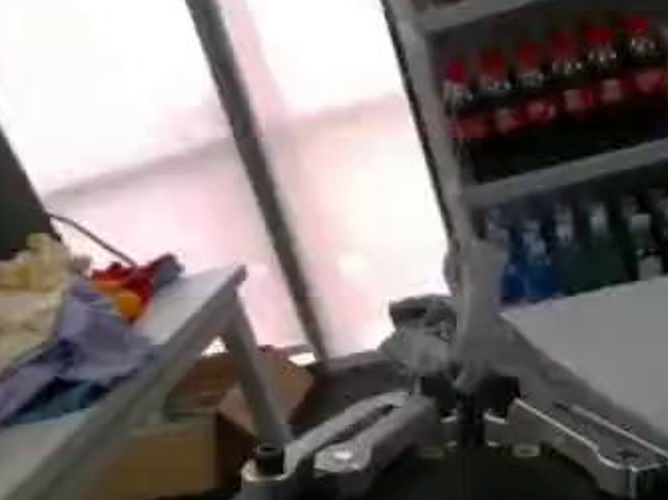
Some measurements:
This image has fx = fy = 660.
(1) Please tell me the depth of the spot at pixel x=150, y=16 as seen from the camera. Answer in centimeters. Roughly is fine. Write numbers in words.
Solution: two hundred eight centimetres
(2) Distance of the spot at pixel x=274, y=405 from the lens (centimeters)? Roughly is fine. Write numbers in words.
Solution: one hundred eighteen centimetres
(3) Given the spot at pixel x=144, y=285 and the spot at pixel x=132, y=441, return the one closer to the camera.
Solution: the spot at pixel x=144, y=285
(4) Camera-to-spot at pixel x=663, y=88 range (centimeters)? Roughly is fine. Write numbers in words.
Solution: one hundred nineteen centimetres
